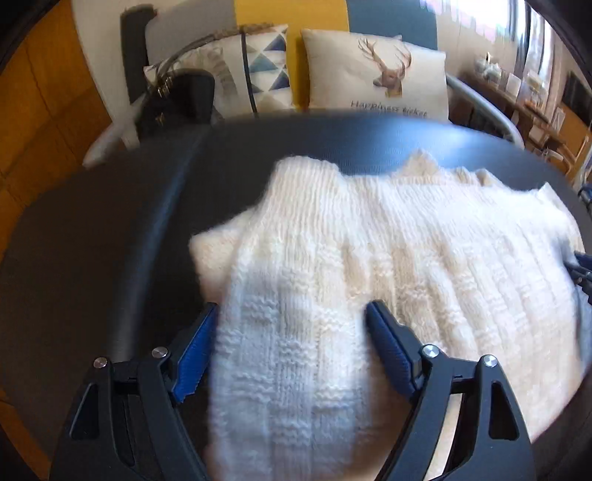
**How far does the spot at column 170, row 375 sit from the spot at column 241, row 64? In cm, please. Answer in JSON.**
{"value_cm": 72.6}

**What distance is the spot at column 166, row 237 from the camera at? In cm, please. Answer in JSON.**
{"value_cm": 15.6}

**What's the camera's distance to the spot at column 423, row 291? In cm, please. Answer in JSON.**
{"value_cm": 10.6}

**Please estimate how far the spot at column 166, row 237 lies from the spot at column 147, row 175. In cm, please. Answer in JSON.**
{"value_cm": 11.2}

**How far away does the spot at column 265, row 390 sit from the point where this was shot? In cm, please. Answer in JSON.**
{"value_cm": 8.0}

**Where along the depth axis is the spot at column 170, row 375, counting from the camera? In cm, please. Answer in JSON.**
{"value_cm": 6.3}

